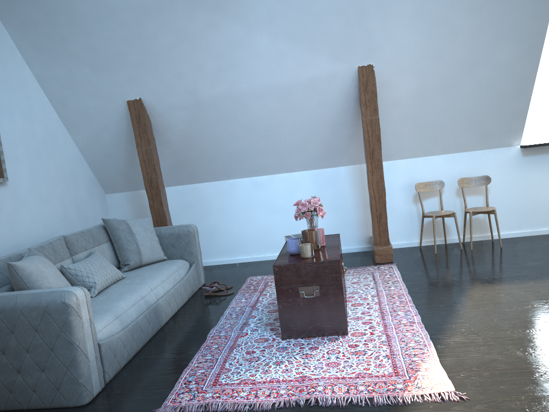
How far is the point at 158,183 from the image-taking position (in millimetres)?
5072

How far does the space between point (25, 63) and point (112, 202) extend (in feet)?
5.99

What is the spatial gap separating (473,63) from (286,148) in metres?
1.95

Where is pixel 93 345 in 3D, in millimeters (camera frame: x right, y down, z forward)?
(-993, 764, 2758)

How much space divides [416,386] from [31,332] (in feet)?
6.42

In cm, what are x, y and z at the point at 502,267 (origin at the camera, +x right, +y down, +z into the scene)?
(191, 52, 425)

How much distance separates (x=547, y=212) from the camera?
526 centimetres

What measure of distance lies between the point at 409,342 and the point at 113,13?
11.4 ft

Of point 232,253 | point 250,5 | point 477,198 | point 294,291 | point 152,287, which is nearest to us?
point 294,291

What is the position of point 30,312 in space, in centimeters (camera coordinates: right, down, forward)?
(-126, 55, 260)

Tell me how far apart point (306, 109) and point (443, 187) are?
167 centimetres

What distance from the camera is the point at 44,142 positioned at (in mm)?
4746

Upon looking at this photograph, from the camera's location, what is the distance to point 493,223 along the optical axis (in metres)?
5.34

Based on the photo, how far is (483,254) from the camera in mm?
4779

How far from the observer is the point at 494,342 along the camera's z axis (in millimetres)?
2816

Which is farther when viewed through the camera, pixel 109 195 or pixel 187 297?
pixel 109 195

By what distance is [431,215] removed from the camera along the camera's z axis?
506 cm

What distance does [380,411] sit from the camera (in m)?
2.24

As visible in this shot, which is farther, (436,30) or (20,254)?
(436,30)

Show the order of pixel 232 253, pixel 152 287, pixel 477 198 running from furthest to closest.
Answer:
pixel 232 253, pixel 477 198, pixel 152 287

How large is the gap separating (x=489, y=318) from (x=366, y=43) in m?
2.51

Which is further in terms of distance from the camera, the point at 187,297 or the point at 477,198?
the point at 477,198

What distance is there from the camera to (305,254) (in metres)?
3.28
